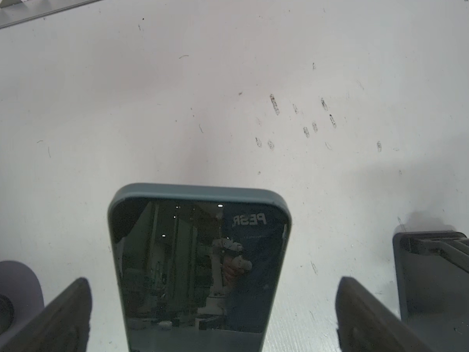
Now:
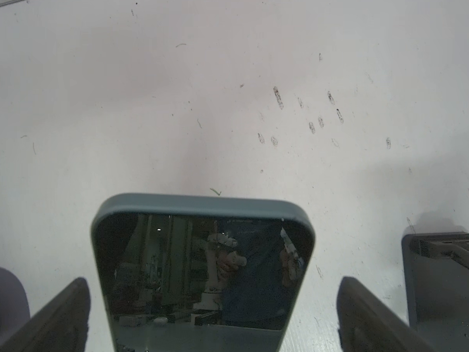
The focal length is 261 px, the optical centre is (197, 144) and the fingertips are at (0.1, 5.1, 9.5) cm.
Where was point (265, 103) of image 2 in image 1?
[262, 109]
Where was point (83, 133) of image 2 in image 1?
[93, 137]
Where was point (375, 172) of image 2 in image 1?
[367, 173]
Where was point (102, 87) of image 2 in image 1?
[110, 96]
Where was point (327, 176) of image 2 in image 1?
[321, 177]
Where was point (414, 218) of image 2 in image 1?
[404, 217]
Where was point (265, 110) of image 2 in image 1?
[262, 116]
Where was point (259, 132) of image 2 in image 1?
[256, 136]
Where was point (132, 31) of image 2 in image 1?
[139, 44]
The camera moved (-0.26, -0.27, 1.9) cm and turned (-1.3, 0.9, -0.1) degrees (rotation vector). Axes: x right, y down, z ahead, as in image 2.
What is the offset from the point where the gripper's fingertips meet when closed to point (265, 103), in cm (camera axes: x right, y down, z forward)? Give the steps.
Same point in image 1: (262, 109)
Lens distortion: small
Without the rotation = (262, 109) rotated by (1.3, -0.9, 0.1) degrees = (258, 103)
Disparity in x = 258 - 265 = -7 px, too small to triangulate
Depth by eye ≈ 26.1 cm
Right of the camera ≈ 6.8 cm
Down from the camera ≈ -3.9 cm
Offset = (right, down, depth) - fingertips = (6.8, -3.9, 26.1) - (0.1, 5.1, 9.5) = (6.7, -9.0, 16.6) cm
Between the fingers? no
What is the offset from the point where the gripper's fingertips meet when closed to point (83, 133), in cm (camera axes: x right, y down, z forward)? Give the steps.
Same point in image 1: (93, 137)
Lens distortion: small
Without the rotation = (93, 137) rotated by (1.3, -0.9, 0.1) degrees = (88, 131)
Disparity in x = 88 - 83 = 5 px, too small to triangulate
Depth by eye ≈ 25.0 cm
Right of the camera ≈ -10.9 cm
Down from the camera ≈ -0.9 cm
Offset = (right, down, depth) - fingertips = (-10.9, -0.9, 25.0) - (0.1, 5.1, 9.5) = (-11.0, -6.0, 15.5) cm
Between the fingers? no
